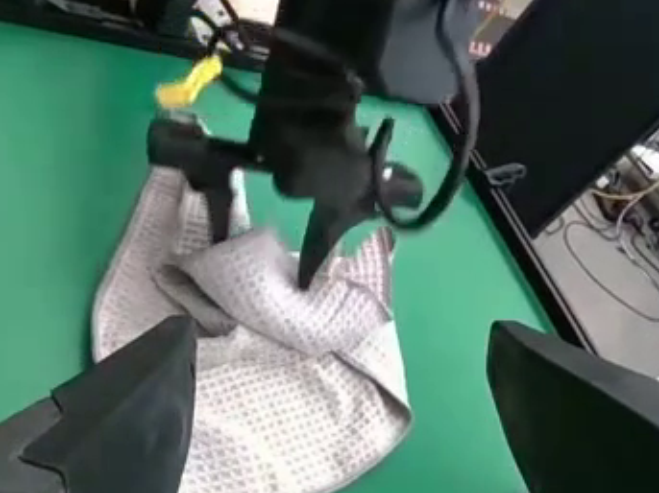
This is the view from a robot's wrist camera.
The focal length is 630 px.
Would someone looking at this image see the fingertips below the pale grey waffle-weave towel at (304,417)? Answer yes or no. No
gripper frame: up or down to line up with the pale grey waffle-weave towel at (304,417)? Down
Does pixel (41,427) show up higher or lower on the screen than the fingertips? Lower
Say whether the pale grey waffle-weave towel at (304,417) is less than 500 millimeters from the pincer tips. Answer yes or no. Yes
